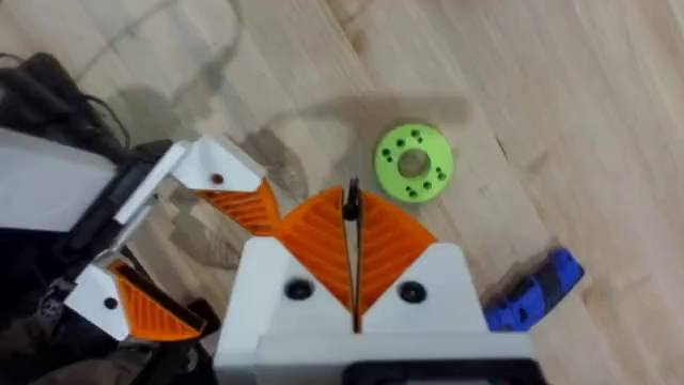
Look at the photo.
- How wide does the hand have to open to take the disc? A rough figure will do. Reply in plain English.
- Looks like 0.09 m.
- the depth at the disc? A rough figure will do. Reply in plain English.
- Somewhere near 0.46 m.
